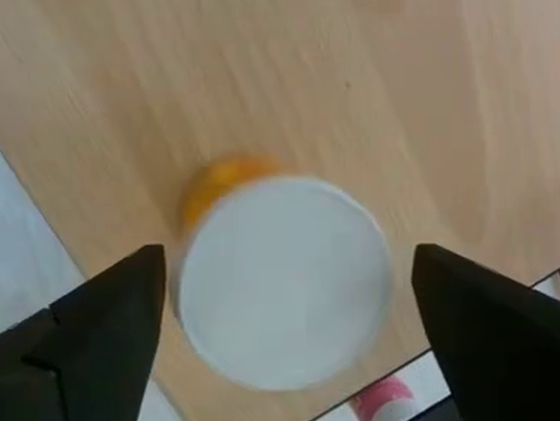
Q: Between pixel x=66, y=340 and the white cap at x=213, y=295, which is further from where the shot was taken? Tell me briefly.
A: It's the white cap at x=213, y=295.
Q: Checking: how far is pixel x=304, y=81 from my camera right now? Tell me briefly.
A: About 16.4 centimeters from the camera.
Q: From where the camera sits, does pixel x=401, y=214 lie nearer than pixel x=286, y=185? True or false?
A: false
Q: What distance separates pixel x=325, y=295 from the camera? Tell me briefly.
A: Approximately 11.3 centimeters.
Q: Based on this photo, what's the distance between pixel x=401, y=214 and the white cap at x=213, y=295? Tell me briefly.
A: approx 9.7 centimeters
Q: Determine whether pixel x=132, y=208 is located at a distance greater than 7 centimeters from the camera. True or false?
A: true
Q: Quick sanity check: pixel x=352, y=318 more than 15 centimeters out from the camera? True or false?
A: false
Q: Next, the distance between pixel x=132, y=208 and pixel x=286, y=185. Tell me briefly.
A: About 7.2 centimeters apart.
